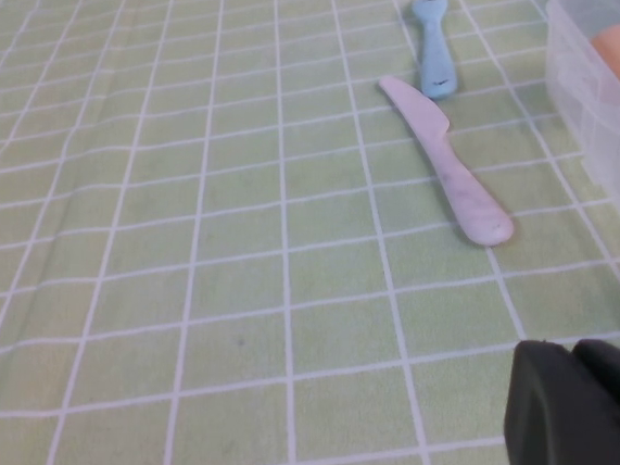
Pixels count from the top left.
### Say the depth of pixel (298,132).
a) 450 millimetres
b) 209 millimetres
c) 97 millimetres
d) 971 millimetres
a

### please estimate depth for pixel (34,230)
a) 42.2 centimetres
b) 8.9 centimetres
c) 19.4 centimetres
a

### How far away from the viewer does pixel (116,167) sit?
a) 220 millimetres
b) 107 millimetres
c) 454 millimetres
c

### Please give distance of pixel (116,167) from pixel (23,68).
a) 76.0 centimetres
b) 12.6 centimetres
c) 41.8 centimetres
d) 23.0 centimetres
d

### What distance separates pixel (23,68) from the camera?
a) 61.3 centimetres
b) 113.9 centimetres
a

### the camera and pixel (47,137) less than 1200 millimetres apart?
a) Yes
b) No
a

